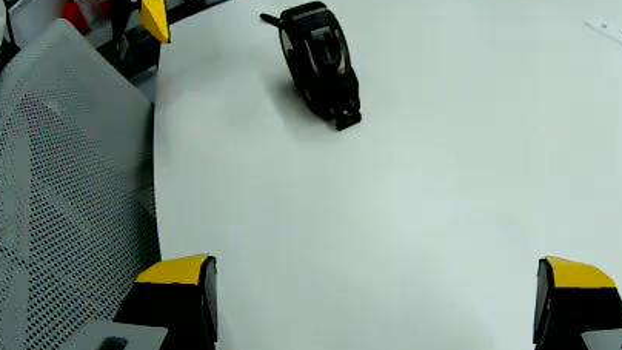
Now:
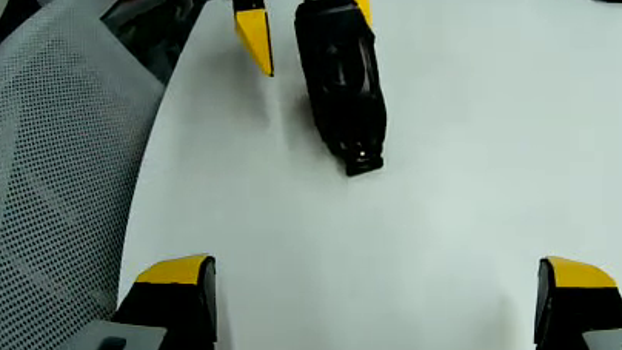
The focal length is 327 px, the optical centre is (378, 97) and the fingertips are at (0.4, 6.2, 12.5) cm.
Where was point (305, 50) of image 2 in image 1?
[290, 44]
